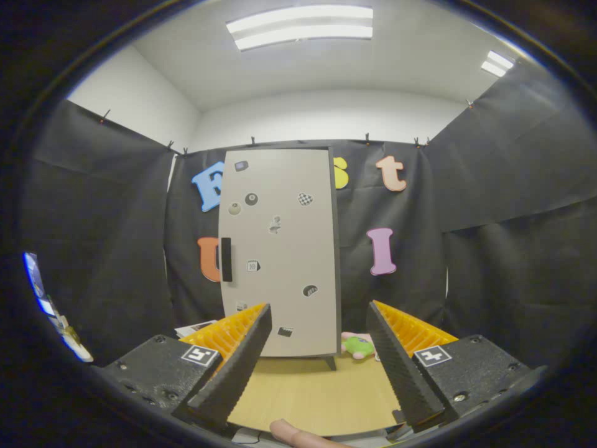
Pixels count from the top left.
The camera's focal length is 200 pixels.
I need to know which of the surface at [290, 382] and the surface at [159, 166] is farther from the camera.
The surface at [159, 166].

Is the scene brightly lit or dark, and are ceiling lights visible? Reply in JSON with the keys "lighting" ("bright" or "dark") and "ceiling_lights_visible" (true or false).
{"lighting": "bright", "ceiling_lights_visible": true}

Please tell me whether the spot at [279, 249] or the surface at [356, 295] is farther from the camera.
The surface at [356, 295].

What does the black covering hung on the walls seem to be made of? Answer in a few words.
Fabric or a similar sheet material

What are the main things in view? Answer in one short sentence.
There is a pale cabinet with stickers, colorful letters on black wall coverings, a wood-colored table, a green and pink item, part of a finger, and two gripper jaws.

